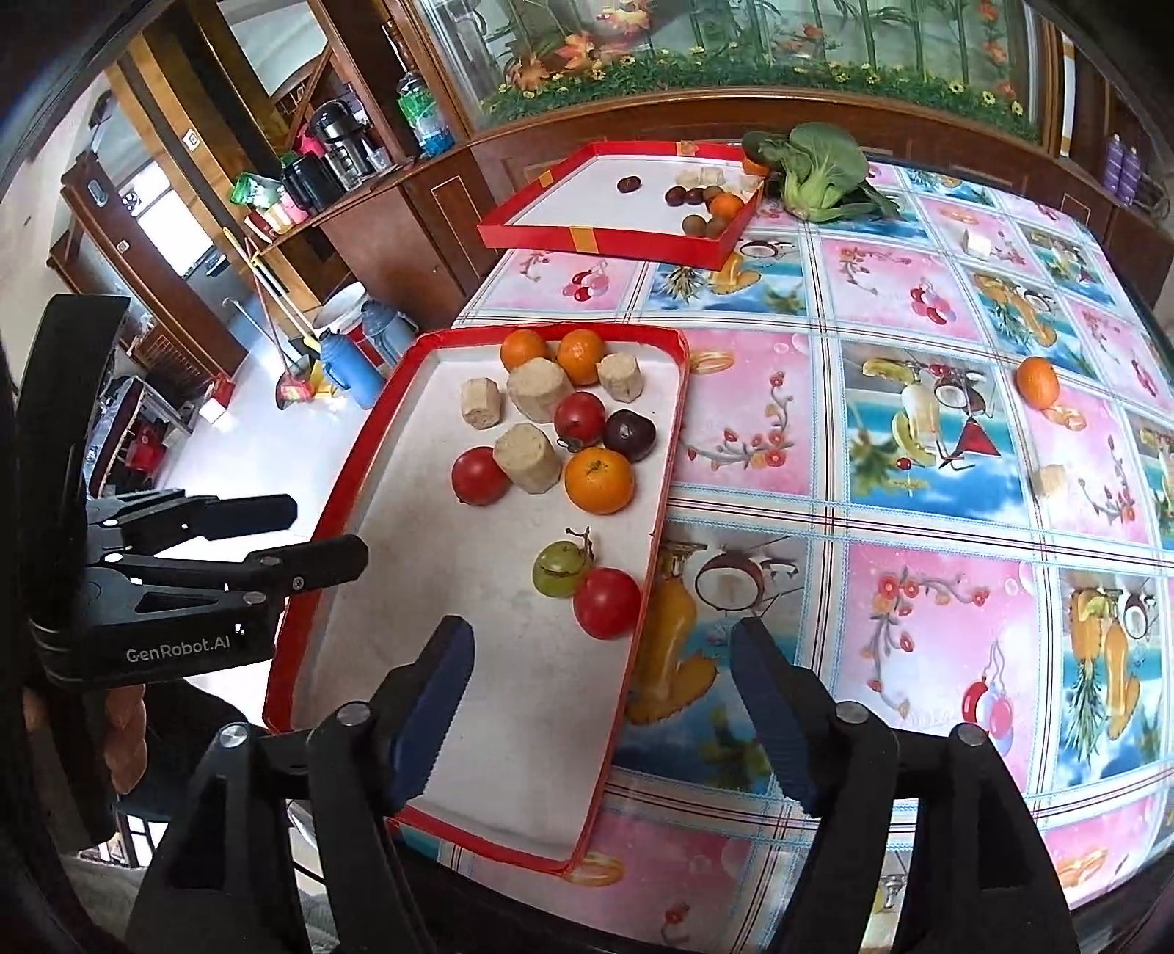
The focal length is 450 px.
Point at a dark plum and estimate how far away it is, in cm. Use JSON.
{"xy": [629, 435], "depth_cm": 24.1}
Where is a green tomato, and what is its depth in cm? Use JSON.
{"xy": [560, 569], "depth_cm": 21.2}
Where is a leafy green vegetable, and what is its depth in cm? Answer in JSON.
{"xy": [815, 169], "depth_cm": 29.5}
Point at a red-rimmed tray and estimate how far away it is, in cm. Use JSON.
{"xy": [520, 697], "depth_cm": 20.4}
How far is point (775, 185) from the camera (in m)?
0.354
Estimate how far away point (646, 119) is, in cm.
89.1
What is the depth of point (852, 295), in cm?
28.2
